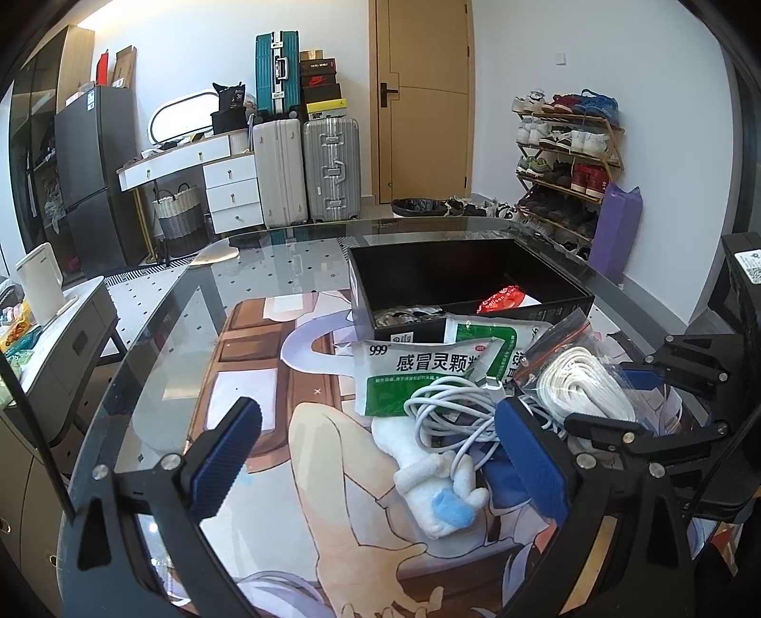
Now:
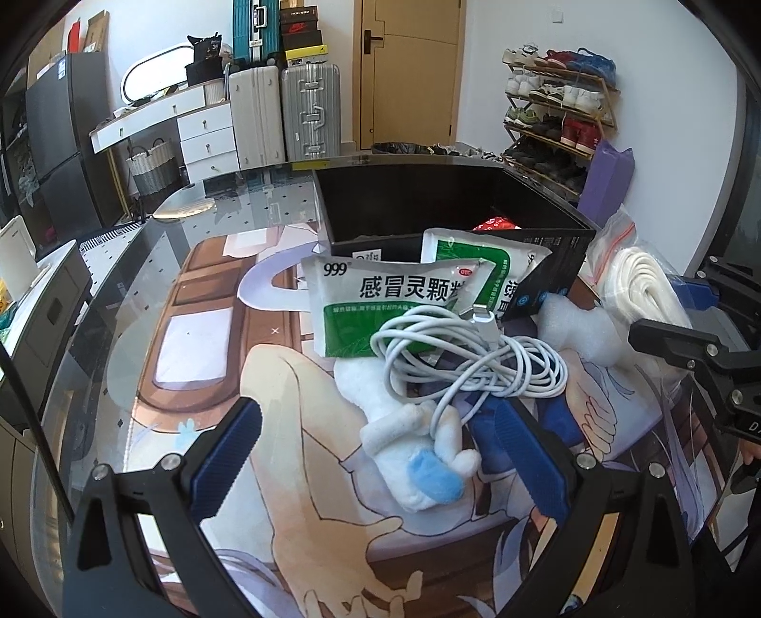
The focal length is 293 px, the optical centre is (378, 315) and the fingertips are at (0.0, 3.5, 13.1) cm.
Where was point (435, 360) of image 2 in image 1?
[455, 417]
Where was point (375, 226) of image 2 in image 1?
[401, 297]
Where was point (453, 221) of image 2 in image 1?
[469, 289]
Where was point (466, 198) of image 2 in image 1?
[481, 268]
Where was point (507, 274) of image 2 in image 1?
[515, 346]
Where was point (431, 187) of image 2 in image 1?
[451, 261]
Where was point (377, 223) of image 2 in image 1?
[403, 294]
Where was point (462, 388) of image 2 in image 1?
[477, 440]
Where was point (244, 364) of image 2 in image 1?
[291, 419]
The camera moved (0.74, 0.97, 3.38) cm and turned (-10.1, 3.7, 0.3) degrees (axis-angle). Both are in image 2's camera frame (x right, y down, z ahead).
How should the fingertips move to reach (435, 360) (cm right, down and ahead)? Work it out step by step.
In image 1: (455, 417)
Lens distortion: small
With the camera's turn undone = (455, 417) rotated by (10.1, -3.7, -0.3) degrees = (433, 361)
Shift in x = 433 - 435 = -2 px, too small to triangulate
Depth by eye ≈ 14.1 cm
Right of the camera = (x - centre x) * depth / focal length = (435 - 378) * 14.1 / 293 = 2.7 cm
Down from the camera = (y - centre y) * depth / focal length = (360 - 315) * 14.1 / 293 = 2.2 cm
From the fingertips = (right, down, depth) - fingertips = (2.7, 2.2, 14.1) - (0.0, 3.5, 13.1) = (2.7, -1.3, 1.0) cm
Would the fingertips close on that exact spot? maybe
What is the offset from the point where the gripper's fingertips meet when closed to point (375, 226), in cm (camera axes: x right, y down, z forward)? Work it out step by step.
In image 1: (401, 297)
Lens distortion: too large to triangulate
Depth by eye ≈ 24.3 cm
Right of the camera ≈ -0.3 cm
Down from the camera ≈ -7.6 cm
From the fingertips = (right, down, depth) - fingertips = (-0.3, -7.6, 24.3) - (0.0, 3.5, 13.1) = (-0.3, -11.1, 11.2) cm
Would the fingertips close on that exact spot? no
